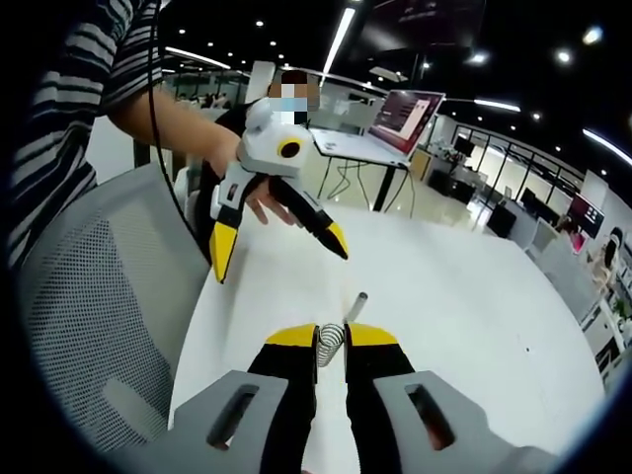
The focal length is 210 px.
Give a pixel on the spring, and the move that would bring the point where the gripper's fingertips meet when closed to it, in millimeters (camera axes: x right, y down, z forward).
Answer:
(333, 346), offset (2, 6, -9)

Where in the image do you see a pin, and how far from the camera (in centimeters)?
[357, 307], 23.4 centimeters

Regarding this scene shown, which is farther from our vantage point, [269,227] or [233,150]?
[269,227]

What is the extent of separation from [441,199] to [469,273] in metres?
4.00

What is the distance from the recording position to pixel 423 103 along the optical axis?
19.19 inches

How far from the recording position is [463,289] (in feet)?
1.20

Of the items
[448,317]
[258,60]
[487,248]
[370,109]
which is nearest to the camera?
[448,317]

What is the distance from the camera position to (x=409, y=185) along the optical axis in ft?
12.36

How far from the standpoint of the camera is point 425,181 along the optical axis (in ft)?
13.44

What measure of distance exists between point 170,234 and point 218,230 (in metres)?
0.12

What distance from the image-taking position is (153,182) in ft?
0.60

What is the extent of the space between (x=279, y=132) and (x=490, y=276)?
1.947 feet

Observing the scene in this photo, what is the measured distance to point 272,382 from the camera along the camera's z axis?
55 millimetres

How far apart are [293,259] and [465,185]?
479.2 cm

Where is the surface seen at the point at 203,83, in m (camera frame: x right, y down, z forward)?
(-3.010, -3.831, 3.573)

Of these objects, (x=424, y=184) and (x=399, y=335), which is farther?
(x=424, y=184)

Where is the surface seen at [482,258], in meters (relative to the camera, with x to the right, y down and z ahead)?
(0.489, 0.070, 0.507)

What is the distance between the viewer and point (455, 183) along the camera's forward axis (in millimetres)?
3811

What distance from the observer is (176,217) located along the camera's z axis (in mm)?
228
